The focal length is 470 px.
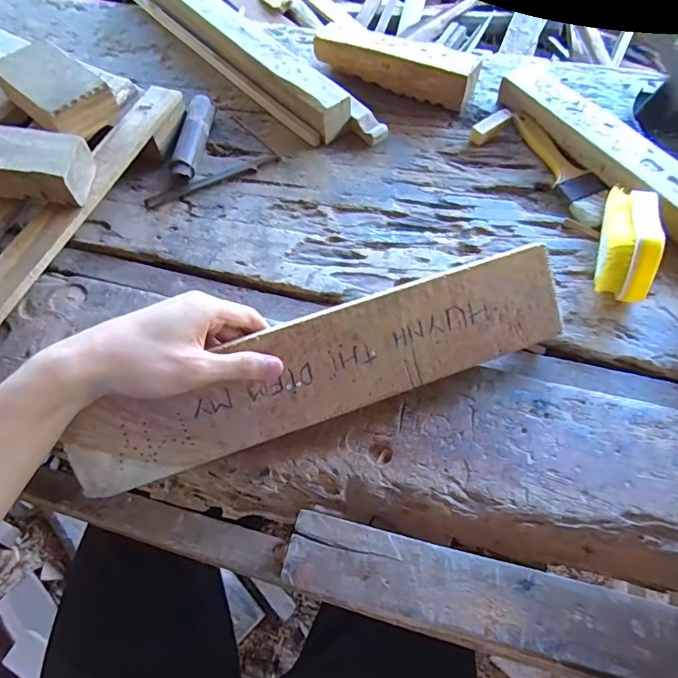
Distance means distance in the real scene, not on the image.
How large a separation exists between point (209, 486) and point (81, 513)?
107 millimetres

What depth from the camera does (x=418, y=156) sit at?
1.769 ft

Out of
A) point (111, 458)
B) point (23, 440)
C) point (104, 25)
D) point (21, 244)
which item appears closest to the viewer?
point (23, 440)

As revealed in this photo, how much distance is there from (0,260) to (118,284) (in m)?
0.10

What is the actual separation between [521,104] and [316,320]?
38.9cm

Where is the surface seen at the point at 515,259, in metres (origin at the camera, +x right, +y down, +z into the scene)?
(0.143, -0.065, 0.381)

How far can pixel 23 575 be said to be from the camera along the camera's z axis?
3.157 feet

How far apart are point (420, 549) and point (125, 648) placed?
1.133 feet

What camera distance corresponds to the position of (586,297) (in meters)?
0.43

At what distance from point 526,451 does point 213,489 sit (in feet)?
0.82

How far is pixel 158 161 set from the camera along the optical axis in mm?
540

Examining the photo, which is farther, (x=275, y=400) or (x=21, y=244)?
(x=21, y=244)

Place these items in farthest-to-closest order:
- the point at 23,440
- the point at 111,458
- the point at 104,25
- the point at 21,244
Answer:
the point at 104,25, the point at 21,244, the point at 111,458, the point at 23,440

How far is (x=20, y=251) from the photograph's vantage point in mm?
433

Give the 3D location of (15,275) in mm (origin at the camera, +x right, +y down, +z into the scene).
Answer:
(-290, -57, 421)

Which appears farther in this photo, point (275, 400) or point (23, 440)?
point (275, 400)

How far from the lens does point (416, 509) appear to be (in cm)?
36.3

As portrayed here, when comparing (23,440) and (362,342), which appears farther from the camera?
(362,342)

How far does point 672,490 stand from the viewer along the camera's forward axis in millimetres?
348

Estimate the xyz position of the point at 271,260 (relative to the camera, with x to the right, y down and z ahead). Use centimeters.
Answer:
(-6.7, -7.9, 47.2)

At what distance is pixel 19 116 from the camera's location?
1.678 feet

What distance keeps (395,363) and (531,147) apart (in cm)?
34.1

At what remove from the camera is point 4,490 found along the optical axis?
0.28 m
